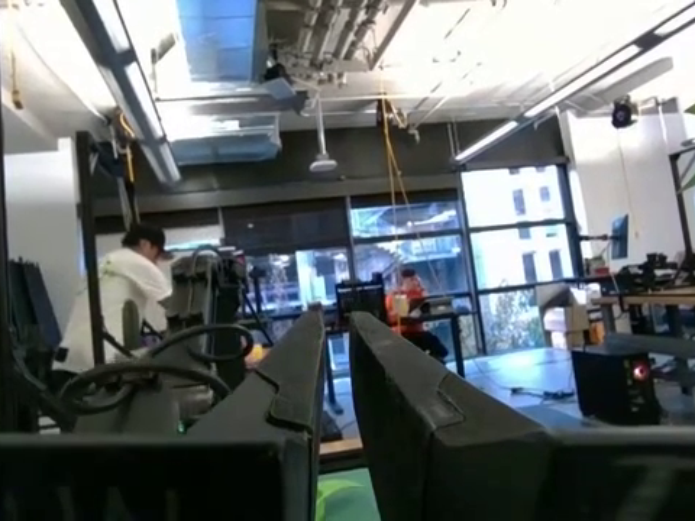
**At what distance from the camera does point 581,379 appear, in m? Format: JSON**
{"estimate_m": 3.31}

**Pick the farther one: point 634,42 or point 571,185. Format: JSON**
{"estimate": "point 571,185"}

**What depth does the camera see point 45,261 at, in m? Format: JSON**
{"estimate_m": 3.51}

